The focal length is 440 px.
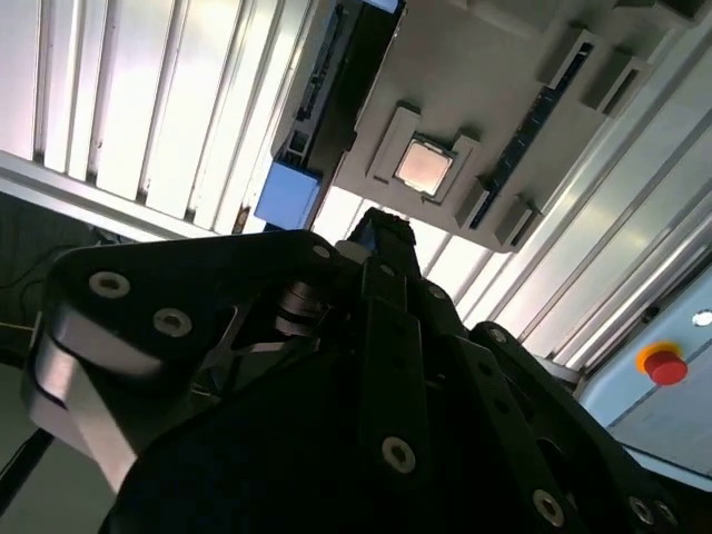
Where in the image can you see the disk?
(286, 195)

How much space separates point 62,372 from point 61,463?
1720 millimetres

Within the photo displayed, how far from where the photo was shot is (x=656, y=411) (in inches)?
16.51

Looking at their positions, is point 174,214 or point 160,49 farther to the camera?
point 174,214

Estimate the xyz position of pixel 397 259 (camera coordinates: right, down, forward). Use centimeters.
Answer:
(1.3, -0.2, 13.6)

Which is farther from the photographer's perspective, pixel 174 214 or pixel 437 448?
pixel 174 214

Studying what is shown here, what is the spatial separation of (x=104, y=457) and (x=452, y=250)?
0.33 metres

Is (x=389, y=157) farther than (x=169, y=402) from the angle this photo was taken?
Yes

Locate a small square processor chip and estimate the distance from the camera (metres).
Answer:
(423, 165), 0.316 metres

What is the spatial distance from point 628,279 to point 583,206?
8.9 centimetres

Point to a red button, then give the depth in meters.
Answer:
[663,364], 0.363 meters

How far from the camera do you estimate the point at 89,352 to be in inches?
2.71

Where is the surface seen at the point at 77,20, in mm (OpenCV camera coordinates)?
(-184, -163, 290)

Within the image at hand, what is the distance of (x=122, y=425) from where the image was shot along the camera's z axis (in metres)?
0.07

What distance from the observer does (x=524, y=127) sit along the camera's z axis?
11.88 inches

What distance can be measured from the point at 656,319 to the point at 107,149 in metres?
0.47

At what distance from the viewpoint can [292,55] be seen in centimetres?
29.7

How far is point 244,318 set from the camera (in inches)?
3.94

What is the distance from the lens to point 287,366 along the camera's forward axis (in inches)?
3.17

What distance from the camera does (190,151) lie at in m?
0.34
